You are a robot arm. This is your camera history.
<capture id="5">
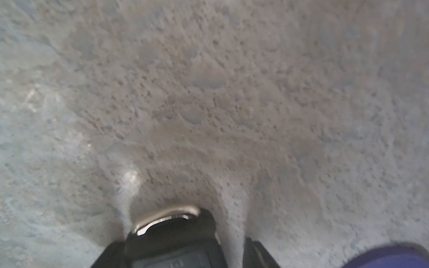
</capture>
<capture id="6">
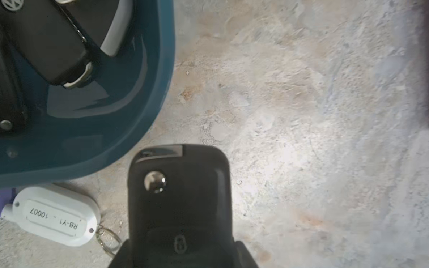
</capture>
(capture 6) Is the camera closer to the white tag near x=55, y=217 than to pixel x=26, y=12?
no
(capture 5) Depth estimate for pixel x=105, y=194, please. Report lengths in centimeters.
7.9
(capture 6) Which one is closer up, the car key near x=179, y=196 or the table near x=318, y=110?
car key
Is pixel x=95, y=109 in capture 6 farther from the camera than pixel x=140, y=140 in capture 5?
yes
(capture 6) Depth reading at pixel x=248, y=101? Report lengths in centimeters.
15.6
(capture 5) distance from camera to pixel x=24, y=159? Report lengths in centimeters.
6.9
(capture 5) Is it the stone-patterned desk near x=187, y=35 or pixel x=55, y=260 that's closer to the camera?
stone-patterned desk near x=187, y=35
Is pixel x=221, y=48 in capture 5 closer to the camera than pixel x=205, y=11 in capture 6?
yes
